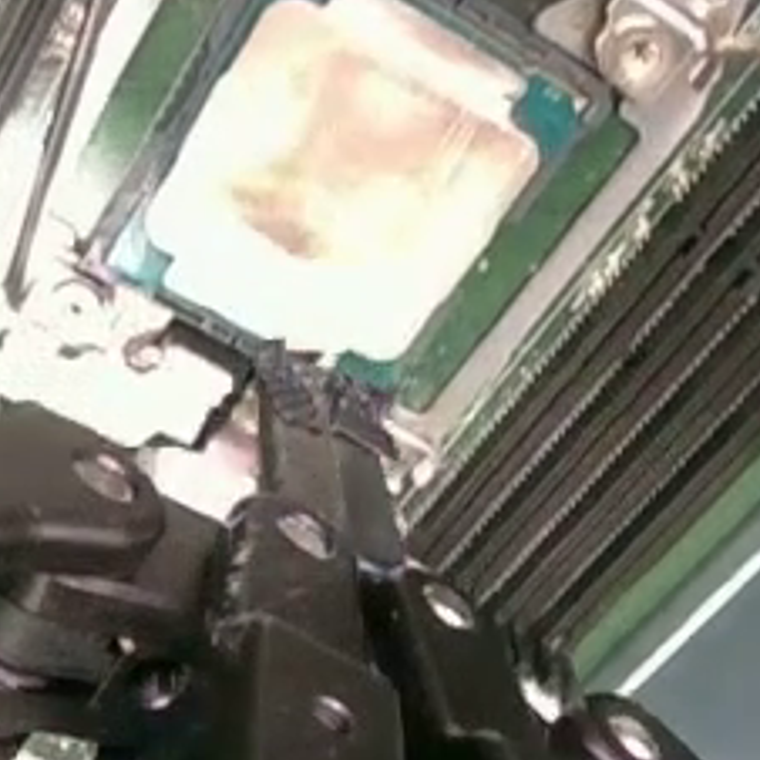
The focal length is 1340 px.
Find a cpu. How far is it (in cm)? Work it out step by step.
Location: (348, 179)
Edge pixels: (247, 325), (440, 25)
Span in the image = √((440 - 247)² + (325 - 25)²) = 357 px
Actual span ≈ 4.8 cm
Distance from the camera = focal length · actual span / span in the image = 1340 · 4.8 / 357 = 18.0 cm
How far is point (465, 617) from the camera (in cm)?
12.9
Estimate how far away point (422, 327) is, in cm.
19.9
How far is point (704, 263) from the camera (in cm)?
19.2
